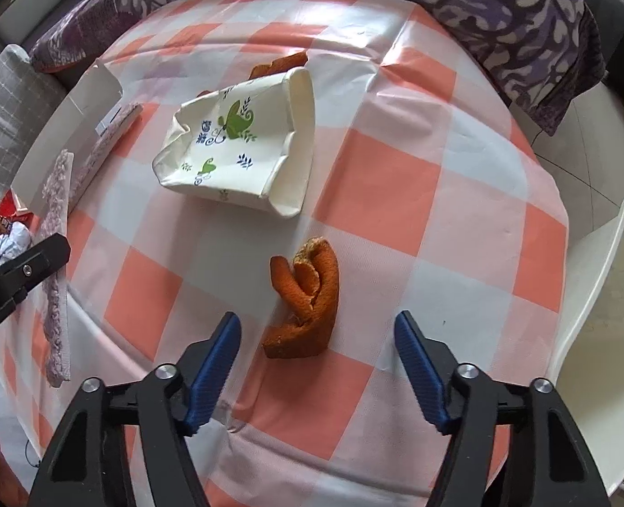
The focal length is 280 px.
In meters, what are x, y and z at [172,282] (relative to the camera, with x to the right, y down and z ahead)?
(-0.080, 0.017, 0.145)

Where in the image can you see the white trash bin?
(621,313)

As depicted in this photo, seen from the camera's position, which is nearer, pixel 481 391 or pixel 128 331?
pixel 481 391

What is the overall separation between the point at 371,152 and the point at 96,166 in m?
0.220

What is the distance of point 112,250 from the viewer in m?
0.160

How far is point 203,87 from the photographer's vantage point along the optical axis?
0.177 meters

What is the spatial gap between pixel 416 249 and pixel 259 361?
9.4cm

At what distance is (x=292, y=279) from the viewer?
0.391 ft

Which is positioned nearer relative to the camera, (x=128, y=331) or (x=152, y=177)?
(x=128, y=331)

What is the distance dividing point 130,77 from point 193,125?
0.602 ft

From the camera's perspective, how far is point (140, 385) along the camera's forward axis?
6.4 centimetres

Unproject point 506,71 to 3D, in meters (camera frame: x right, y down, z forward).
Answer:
(0.233, -0.218, 0.217)

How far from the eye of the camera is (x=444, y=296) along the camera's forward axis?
0.121 metres

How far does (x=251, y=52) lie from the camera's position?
0.561 ft

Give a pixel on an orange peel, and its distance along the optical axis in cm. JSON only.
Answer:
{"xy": [309, 296], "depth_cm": 11.1}

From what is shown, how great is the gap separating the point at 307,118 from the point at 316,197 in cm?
4.1

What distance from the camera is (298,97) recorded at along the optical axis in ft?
0.387

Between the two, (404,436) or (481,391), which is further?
(404,436)

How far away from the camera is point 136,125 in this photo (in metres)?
0.185
